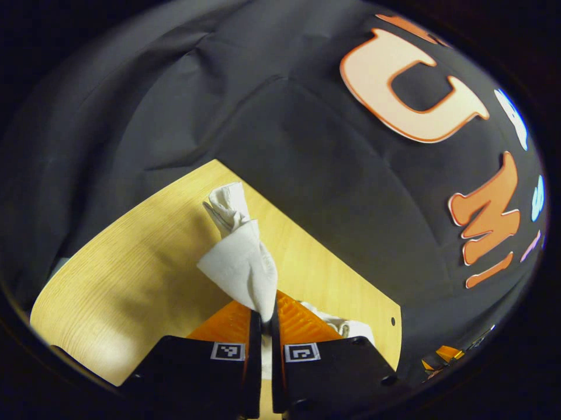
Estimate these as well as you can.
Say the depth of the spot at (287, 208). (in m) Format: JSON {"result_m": 0.55}
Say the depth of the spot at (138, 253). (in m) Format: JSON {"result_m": 0.21}
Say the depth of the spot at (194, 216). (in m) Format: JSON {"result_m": 0.34}
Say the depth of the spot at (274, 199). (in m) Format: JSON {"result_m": 0.55}
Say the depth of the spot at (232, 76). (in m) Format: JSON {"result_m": 0.28}
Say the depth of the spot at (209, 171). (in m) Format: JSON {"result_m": 0.47}
